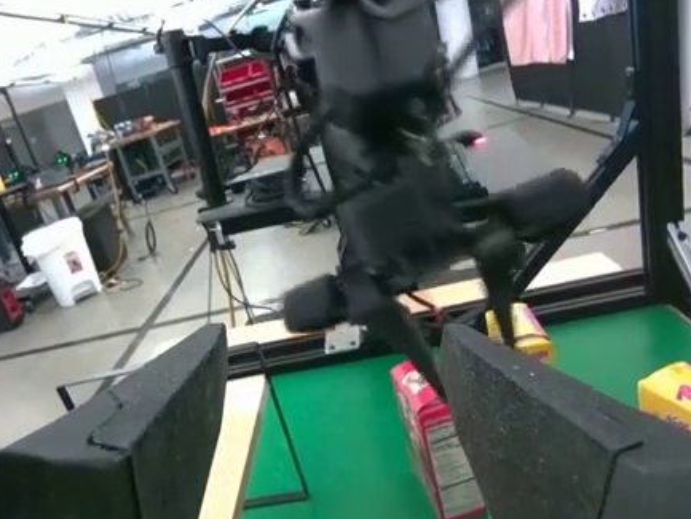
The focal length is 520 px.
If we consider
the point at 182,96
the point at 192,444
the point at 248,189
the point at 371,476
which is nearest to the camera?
the point at 192,444

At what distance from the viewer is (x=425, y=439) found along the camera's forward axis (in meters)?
0.426

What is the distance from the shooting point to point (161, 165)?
4970mm

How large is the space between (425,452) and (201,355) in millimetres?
388

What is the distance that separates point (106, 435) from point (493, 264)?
260 mm

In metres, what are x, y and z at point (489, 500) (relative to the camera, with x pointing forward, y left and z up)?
(0.091, -0.024, -0.041)

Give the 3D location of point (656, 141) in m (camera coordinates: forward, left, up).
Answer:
(0.625, -0.351, 0.135)

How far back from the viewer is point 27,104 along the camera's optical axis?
4475 millimetres

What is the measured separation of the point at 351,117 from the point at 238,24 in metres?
1.055

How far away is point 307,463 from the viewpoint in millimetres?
556

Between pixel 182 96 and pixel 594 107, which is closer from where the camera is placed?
pixel 182 96

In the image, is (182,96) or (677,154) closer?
(677,154)

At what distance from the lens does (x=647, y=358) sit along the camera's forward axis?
60.0 cm

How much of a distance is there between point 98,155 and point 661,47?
16.549ft

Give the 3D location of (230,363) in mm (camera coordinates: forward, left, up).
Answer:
(769, 175, -157)

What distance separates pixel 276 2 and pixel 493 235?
1.130m

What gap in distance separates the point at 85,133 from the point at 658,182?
5.105 m

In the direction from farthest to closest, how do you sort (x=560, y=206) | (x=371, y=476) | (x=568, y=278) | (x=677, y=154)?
1. (x=568, y=278)
2. (x=677, y=154)
3. (x=371, y=476)
4. (x=560, y=206)

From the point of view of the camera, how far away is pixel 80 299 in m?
3.700

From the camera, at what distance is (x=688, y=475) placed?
5.3 centimetres

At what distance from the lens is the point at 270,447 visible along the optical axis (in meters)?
0.589

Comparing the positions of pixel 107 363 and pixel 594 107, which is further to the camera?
pixel 594 107

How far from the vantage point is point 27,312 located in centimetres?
376.2
